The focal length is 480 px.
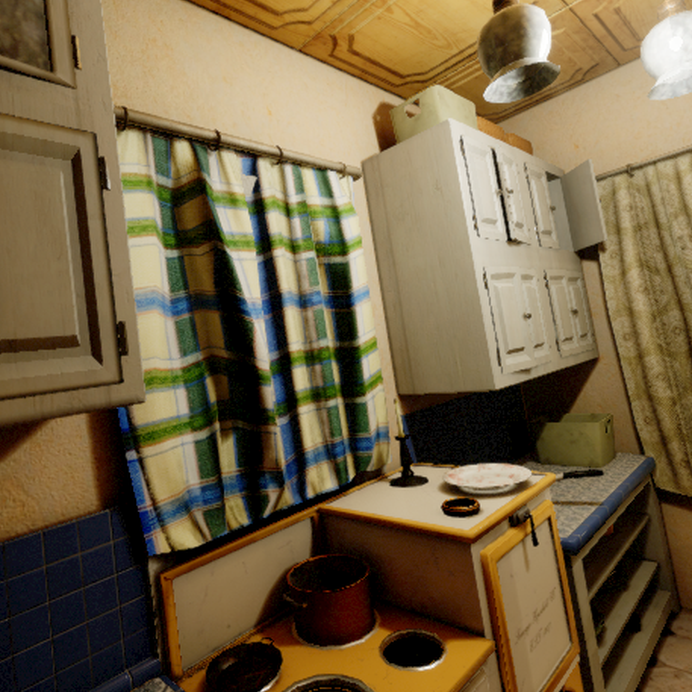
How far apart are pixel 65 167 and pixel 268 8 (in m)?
1.37

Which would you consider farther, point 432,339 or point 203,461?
point 432,339

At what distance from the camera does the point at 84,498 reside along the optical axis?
1234mm

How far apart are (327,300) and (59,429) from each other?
3.55ft

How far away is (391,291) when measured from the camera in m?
2.26

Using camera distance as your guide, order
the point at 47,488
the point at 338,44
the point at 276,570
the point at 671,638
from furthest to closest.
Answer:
the point at 671,638, the point at 338,44, the point at 276,570, the point at 47,488

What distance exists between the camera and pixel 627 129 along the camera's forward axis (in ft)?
9.07

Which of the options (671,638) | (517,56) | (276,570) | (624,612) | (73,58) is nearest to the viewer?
(73,58)

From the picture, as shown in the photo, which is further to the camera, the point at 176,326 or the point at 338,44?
the point at 338,44

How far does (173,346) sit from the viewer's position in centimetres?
144

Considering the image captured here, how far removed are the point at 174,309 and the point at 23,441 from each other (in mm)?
545

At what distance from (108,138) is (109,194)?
0.11 metres

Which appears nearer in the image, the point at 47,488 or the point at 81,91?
the point at 81,91

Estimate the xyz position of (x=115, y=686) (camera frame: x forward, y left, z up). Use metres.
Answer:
(1.21, 0.58, -0.85)

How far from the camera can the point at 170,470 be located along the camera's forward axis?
4.38 feet

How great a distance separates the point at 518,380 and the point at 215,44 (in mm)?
1801

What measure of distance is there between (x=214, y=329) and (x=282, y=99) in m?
1.08

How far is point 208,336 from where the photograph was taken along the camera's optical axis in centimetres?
154

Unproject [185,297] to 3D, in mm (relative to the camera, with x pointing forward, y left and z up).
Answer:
(1494, 515, 157)

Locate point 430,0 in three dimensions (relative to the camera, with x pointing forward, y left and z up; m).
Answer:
(1.91, -0.33, 1.39)

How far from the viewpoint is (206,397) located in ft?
4.88

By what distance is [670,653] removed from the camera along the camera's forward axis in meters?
2.50

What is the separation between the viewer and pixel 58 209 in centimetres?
79
